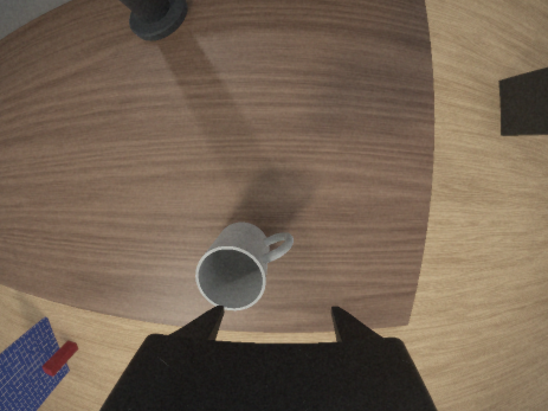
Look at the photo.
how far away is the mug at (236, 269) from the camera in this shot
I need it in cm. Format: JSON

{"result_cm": 36.5}

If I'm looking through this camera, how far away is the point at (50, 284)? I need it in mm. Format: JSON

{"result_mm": 386}

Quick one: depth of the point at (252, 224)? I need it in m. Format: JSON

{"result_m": 0.358}

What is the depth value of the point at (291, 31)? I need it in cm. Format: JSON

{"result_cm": 31.3}

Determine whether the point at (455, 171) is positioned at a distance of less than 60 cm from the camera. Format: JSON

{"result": false}

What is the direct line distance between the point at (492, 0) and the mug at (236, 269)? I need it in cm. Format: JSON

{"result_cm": 204.3}

